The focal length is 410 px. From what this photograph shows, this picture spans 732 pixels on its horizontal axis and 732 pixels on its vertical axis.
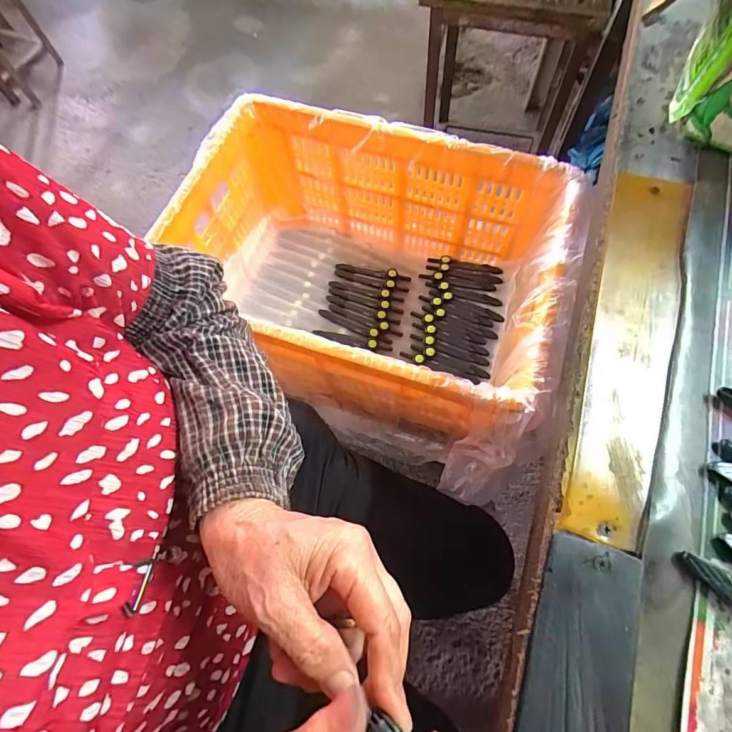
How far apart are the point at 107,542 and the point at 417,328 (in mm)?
546

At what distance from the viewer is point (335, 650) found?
0.190 meters

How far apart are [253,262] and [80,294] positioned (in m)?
0.536

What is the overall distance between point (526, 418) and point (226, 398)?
0.927ft

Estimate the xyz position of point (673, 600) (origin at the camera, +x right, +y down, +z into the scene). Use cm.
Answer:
(16.8, 12.8, 21.5)

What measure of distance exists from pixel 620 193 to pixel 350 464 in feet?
1.151

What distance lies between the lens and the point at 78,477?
20.8 cm

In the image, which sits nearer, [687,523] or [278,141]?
[687,523]

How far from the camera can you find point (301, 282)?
73.6 cm

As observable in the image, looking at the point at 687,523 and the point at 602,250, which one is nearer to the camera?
the point at 687,523

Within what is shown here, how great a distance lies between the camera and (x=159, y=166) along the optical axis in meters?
1.434

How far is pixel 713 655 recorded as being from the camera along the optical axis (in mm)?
205

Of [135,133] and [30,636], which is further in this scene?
[135,133]

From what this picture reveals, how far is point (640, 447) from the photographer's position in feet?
0.807

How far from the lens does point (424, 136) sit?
0.574 meters

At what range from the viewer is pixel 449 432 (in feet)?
1.907

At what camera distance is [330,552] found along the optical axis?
202 millimetres

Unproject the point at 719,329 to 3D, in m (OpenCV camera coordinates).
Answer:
(0.244, -0.025, 0.273)

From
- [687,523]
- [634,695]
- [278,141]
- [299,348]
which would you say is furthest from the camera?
[278,141]

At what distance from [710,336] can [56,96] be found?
96.89 inches

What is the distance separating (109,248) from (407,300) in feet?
1.687

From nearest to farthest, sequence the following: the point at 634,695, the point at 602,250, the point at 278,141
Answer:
the point at 634,695 < the point at 602,250 < the point at 278,141

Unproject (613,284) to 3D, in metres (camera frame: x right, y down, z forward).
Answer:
(0.182, -0.060, 0.293)
